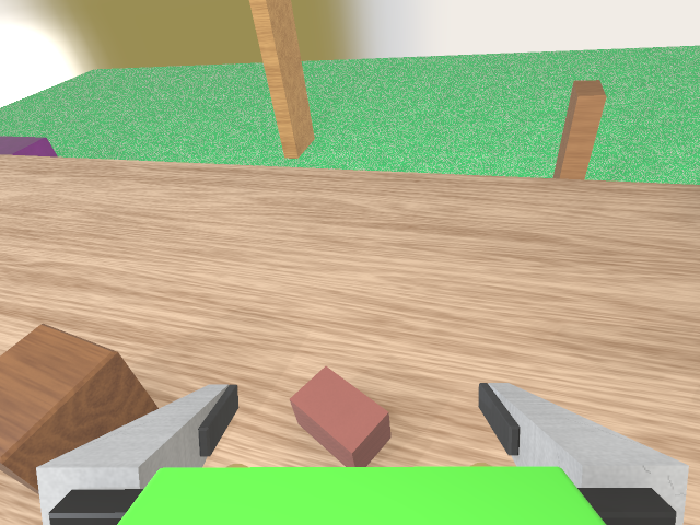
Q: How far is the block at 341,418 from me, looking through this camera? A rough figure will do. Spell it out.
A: seventeen centimetres
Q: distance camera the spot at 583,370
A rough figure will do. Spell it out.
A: twenty centimetres
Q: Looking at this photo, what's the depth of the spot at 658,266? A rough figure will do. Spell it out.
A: twenty-five centimetres
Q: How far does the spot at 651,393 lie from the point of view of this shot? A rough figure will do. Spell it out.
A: nineteen centimetres
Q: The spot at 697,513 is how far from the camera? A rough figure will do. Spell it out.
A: fifteen centimetres
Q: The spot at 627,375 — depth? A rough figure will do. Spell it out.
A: twenty centimetres
